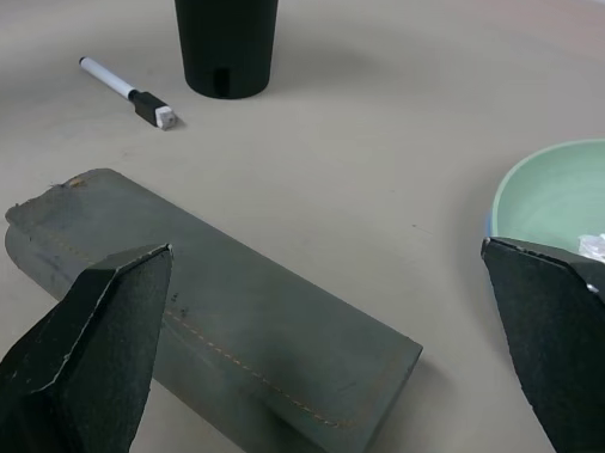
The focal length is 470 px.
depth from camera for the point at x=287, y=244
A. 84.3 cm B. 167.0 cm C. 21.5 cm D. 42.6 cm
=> C
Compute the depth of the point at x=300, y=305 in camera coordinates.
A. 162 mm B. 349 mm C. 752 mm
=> A
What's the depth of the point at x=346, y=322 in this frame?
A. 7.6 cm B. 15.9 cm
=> B
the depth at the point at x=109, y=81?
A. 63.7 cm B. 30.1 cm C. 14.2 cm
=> B
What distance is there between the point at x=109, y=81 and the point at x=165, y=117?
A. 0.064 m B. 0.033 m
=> A
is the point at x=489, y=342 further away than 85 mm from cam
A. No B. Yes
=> B
